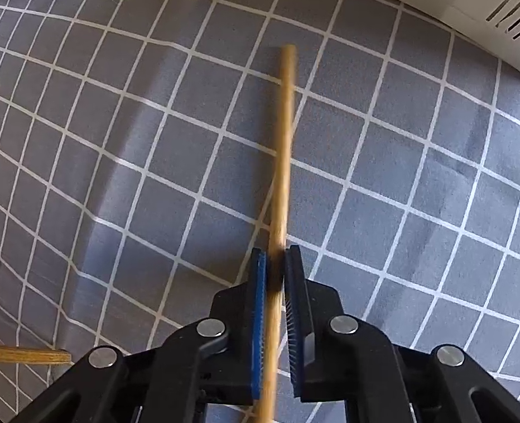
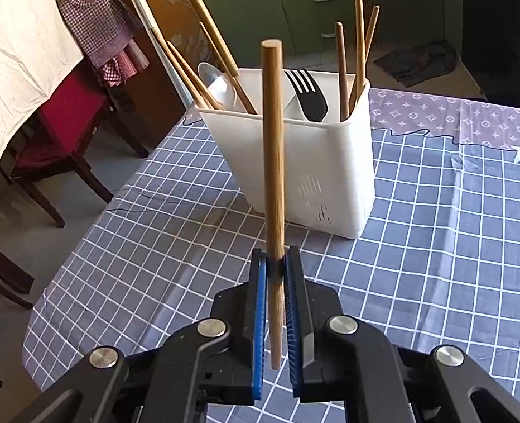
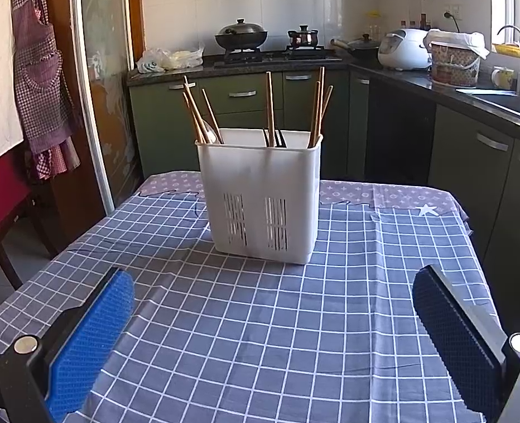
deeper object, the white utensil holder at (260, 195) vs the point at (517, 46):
point at (517, 46)
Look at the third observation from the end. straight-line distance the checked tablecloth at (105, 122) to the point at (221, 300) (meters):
0.097
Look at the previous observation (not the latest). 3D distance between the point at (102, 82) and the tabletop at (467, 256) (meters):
1.589
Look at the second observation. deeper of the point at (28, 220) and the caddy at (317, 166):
point at (28, 220)
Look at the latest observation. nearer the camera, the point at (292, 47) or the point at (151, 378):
point at (151, 378)
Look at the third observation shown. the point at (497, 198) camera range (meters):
0.810
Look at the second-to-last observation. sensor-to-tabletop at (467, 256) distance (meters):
0.289
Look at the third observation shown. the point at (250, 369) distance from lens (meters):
0.303
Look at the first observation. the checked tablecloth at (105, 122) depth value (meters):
0.141
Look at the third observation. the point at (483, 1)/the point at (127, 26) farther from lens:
point at (127, 26)
